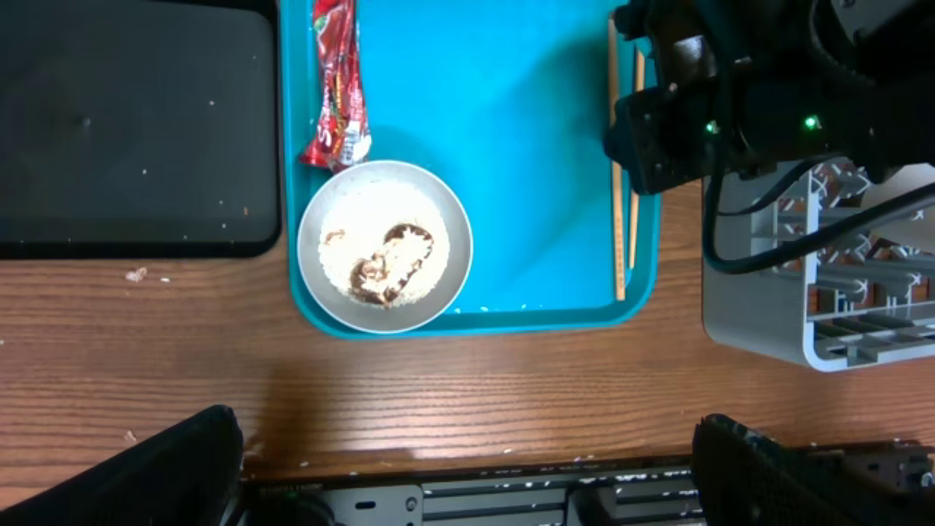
Question: left/right distance from the fingertips to the red snack wrapper
Write numbers in words.
Answer: left by nine centimetres

Question: quick check: the white bowl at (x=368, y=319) left or right of the tool tip
Answer: left

Question: Depth of the white bowl from the viewer? Write numbers in words.
Answer: thirty-five centimetres

Question: fingertips to the red snack wrapper, forward component along the gripper's axis only? Write numbers in words.
Answer: twenty-seven centimetres

